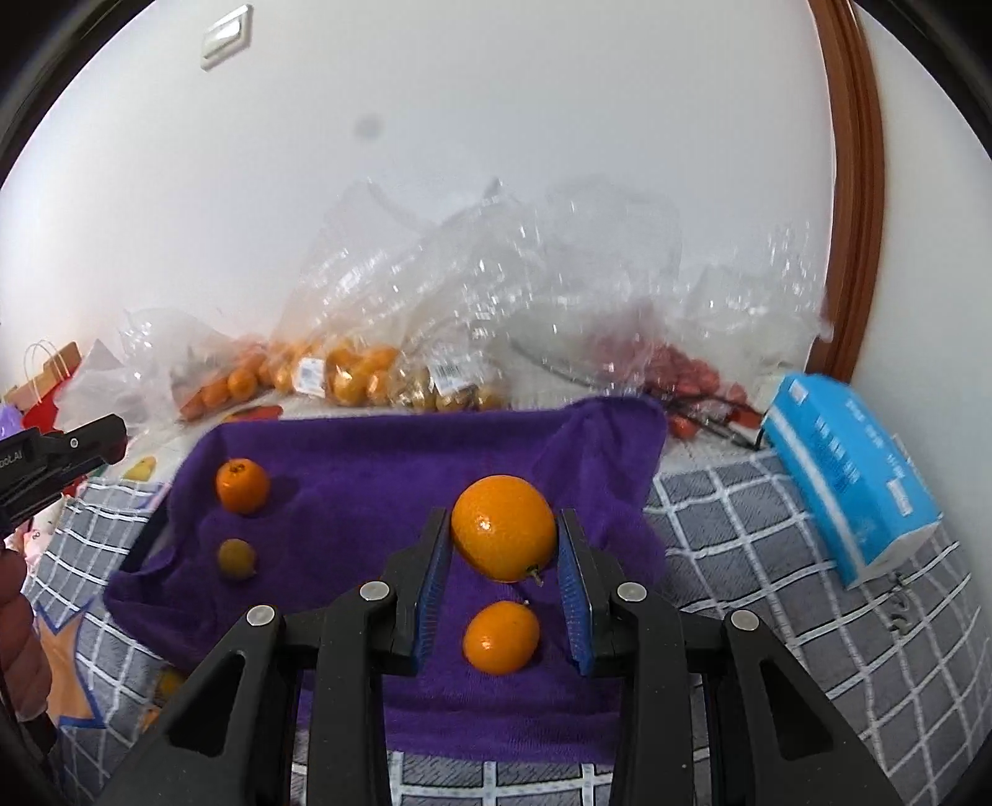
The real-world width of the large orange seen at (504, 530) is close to 2.8 cm.
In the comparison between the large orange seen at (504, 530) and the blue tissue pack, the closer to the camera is the large orange.
